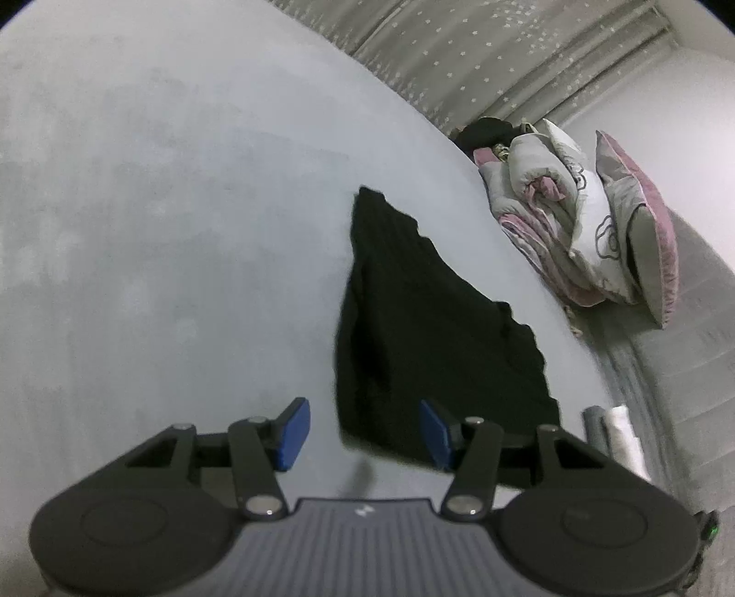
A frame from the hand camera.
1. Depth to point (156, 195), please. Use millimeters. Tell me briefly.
That's 167 mm.
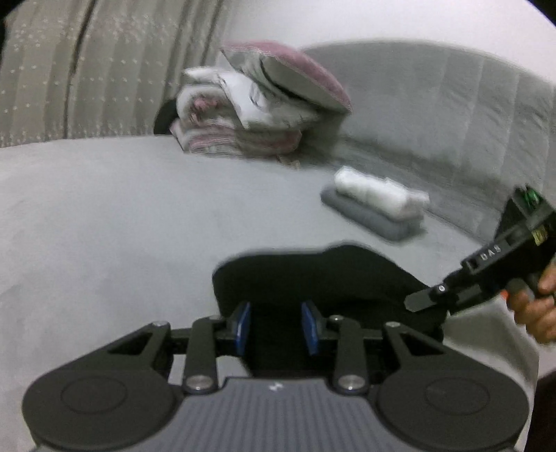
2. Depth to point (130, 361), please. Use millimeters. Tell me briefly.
That's 63 mm.
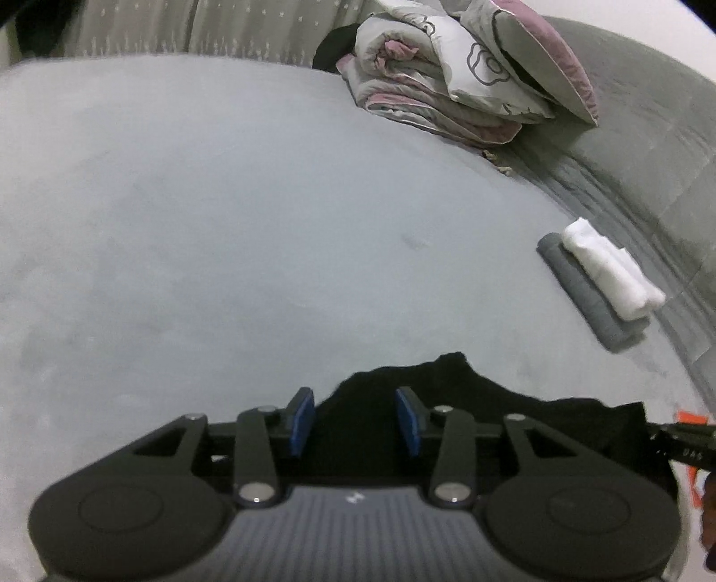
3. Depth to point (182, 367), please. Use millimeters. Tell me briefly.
That's 161 mm.
